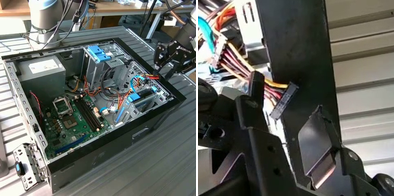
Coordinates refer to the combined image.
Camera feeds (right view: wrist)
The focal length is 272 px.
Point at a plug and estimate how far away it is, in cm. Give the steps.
Position in the image: (281, 101)
Opposite edges: (273, 119), (295, 84)
Size in pixels = sqrt((295 - 273)**2 + (119 - 84)**2) = 41 px
Physical size ~ 2.4 cm
Distance from the camera = focal length * physical size / size in pixels = 272 * 2.4 / 41 = 15.9 cm
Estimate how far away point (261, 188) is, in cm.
7.5
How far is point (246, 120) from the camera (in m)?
0.106
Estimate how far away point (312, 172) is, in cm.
13.5
